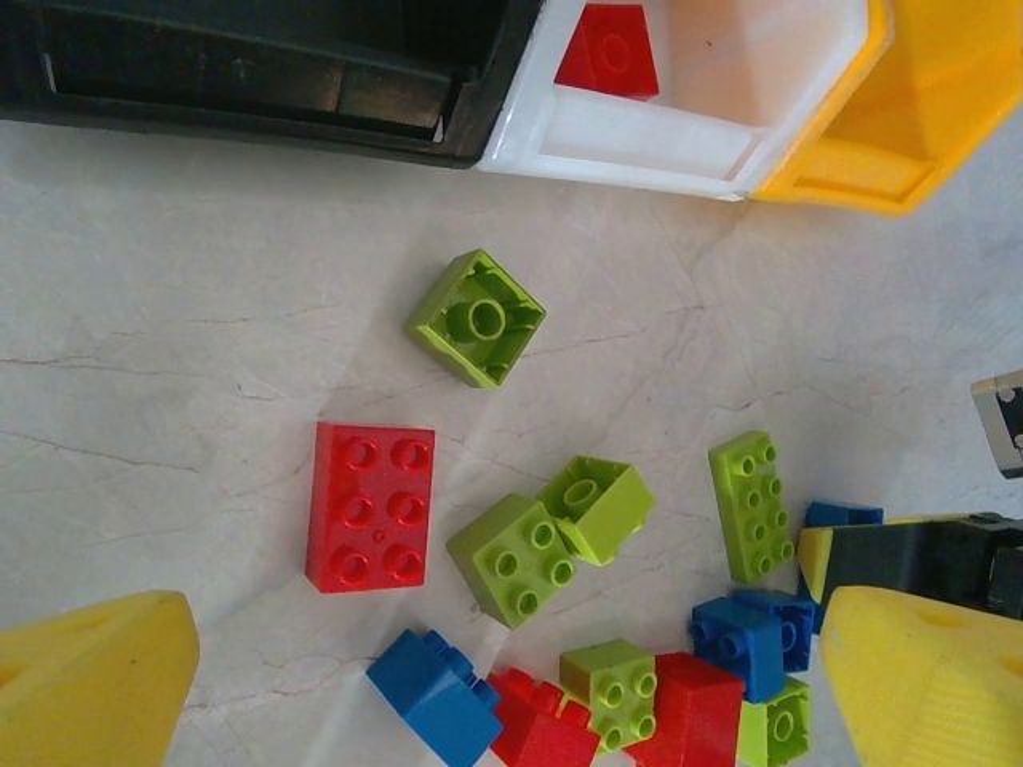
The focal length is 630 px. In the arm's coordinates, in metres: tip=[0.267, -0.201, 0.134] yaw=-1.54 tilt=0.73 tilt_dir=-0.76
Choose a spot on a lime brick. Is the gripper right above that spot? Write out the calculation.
Lime brick: at (513, 560)
Spot straight below the gripper: (314, 521)
Error right in the image ≈ 0.062 m
Error up in the image ≈ -0.017 m
Image right, in the arm's axes = (cos(yaw), sin(yaw)) = (cos(-1.54), sin(-1.54)) = (0.031, -1.000)
Image up, in the arm's axes = (-sin(yaw), cos(yaw)) = (1.000, 0.031)
Move = error right × image right + error up × image up = 0.062 × (0.031, -1.000) + (-0.017) × (1.000, 0.031) = (-0.015, -0.063) m
Goal = tip + move = (0.267, -0.201) + (-0.015, -0.063) = (0.252, -0.264) m
Distance to move = √((-0.015)² + (-0.063)²) = 0.065 m
Lined up (within 0.02 m)? 0.065 ≥ 0.02, so no
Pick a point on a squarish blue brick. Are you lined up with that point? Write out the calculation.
Squarish blue brick: at (796, 614)
Spot straight below the gripper: (314, 521)
Error right in the image ≈ 0.210 m
Error up in the image ≈ -0.062 m
Image right, in the arm's axes = (cos(yaw), sin(yaw)) = (cos(-1.54), sin(-1.54)) = (0.031, -1.000)
Image up, in the arm's axes = (-sin(yaw), cos(yaw)) = (1.000, 0.031)
Move = error right × image right + error up × image up = 0.210 × (0.031, -1.000) + (-0.062) × (1.000, 0.031) = (-0.055, -0.212) m
Goal = tip + move = (0.267, -0.201) + (-0.055, -0.212) = (0.212, -0.413) m
Distance to move = √((-0.055)² + (-0.212)²) = 0.219 m
Lined up (within 0.02 m)? 0.219 ≥ 0.02, so no
